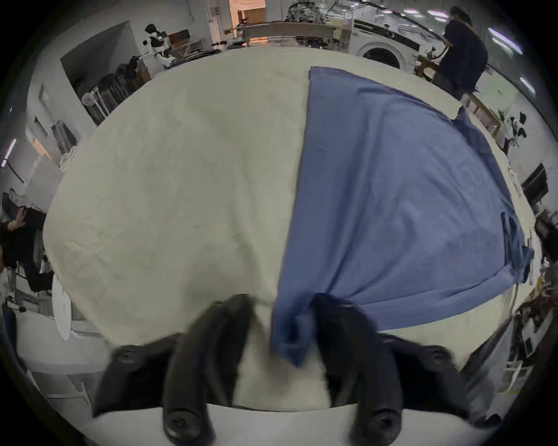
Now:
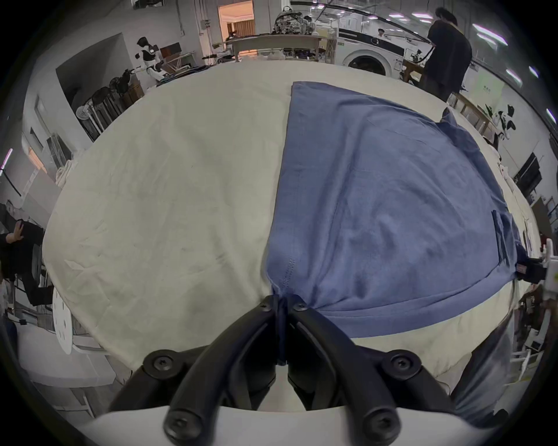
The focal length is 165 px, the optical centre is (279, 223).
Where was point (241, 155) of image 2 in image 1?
[260, 134]
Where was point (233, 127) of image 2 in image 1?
[250, 106]
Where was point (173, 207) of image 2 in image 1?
[184, 186]
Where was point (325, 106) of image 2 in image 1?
[344, 92]
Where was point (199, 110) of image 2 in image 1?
[212, 90]
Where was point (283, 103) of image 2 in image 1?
[301, 86]
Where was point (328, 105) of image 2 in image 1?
[348, 91]
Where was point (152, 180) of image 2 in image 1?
[162, 158]
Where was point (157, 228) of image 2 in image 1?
[165, 207]
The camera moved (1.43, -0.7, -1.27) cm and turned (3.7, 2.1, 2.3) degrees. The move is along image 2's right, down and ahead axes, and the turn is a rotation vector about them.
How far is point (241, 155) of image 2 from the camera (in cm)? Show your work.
In image 1: (260, 134)
Lens distortion: too large to triangulate
Depth ≈ 18.8 cm
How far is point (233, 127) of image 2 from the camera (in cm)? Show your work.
In image 1: (250, 106)
Lens distortion: too large to triangulate
Depth ≈ 21.7 cm
